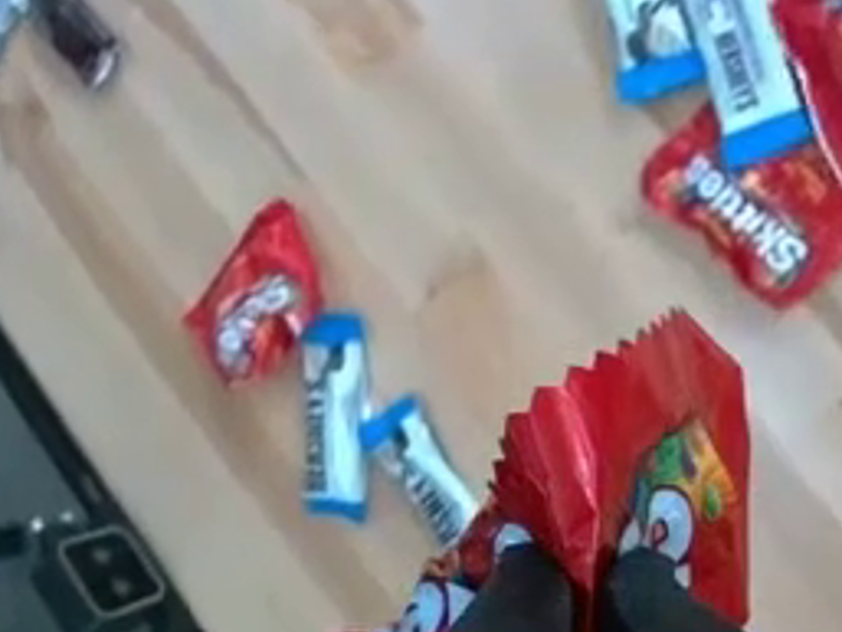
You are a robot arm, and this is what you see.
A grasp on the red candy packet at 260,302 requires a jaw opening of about 7.0 cm.
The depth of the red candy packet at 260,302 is 48.1 cm.
